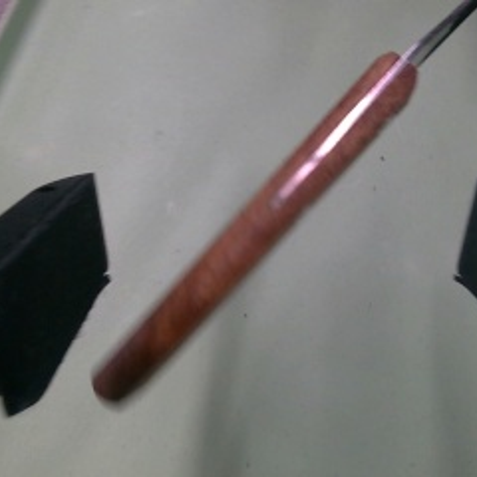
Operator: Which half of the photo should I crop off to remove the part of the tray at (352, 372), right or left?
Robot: right
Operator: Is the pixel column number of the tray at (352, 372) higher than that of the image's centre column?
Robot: yes
